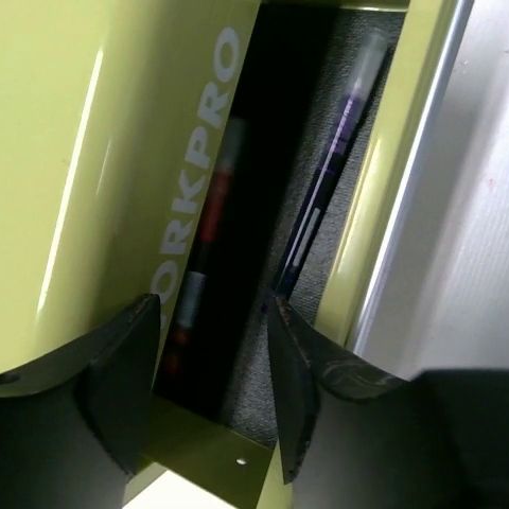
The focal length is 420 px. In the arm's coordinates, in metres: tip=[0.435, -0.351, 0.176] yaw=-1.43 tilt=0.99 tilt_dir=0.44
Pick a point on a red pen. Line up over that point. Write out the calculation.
Red pen: pixel (211, 217)
Where the gripper would land: (314, 291)
Error right in the image: about -0.036 m
Error up in the image: about 0.043 m
Image right, in the arm's axes = (cos(yaw), sin(yaw)) = (cos(-1.43), sin(-1.43)) = (0.140, -0.990)
Image up, in the arm's axes = (-sin(yaw), cos(yaw)) = (0.990, 0.140)
Move = error right * image right + error up * image up = -0.036 * (0.140, -0.990) + 0.043 * (0.990, 0.140) = (0.038, 0.042) m
Goal = tip + move = (0.435, -0.351) + (0.038, 0.042) = (0.473, -0.309) m
Length of the move = sqrt(0.038^2 + 0.042^2) = 0.057 m
Lined up already (within 0.02 m)? 0.057 >= 0.02, so no
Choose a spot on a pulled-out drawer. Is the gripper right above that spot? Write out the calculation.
Pulled-out drawer: pixel (381, 212)
Where the gripper would land: (314, 291)
Error right in the image: about 0.056 m
Error up in the image: about 0.031 m
Image right, in the arm's axes = (cos(yaw), sin(yaw)) = (cos(-1.43), sin(-1.43)) = (0.140, -0.990)
Image up, in the arm's axes = (-sin(yaw), cos(yaw)) = (0.990, 0.140)
Move = error right * image right + error up * image up = 0.056 * (0.140, -0.990) + 0.031 * (0.990, 0.140) = (0.039, -0.051) m
Goal = tip + move = (0.435, -0.351) + (0.039, -0.051) = (0.474, -0.402) m
Length of the move = sqrt(0.039^2 + (-0.051)^2) = 0.064 m
Lined up (within 0.02 m)? 0.064 >= 0.02, so no
